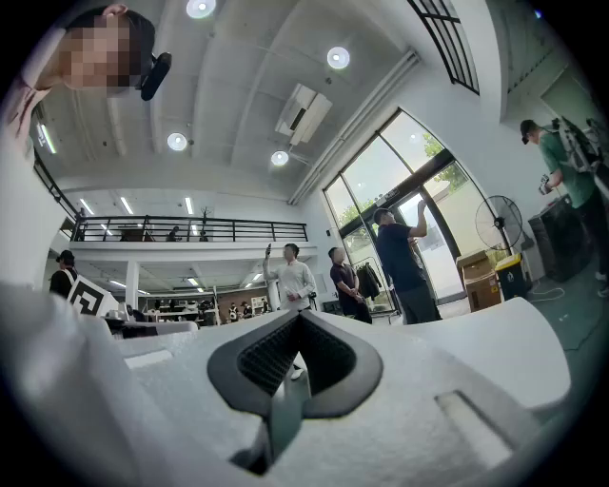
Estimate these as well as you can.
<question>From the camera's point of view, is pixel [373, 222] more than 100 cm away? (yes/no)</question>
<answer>Yes.</answer>
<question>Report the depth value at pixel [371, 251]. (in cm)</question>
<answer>About 357.1 cm.</answer>
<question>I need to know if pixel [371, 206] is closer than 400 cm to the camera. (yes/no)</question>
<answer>Yes.</answer>
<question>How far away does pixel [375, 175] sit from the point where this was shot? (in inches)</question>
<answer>About 133.9 in.</answer>
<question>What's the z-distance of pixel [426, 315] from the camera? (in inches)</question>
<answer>About 39.2 in.</answer>
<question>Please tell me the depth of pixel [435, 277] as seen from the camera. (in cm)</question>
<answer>About 227.1 cm.</answer>
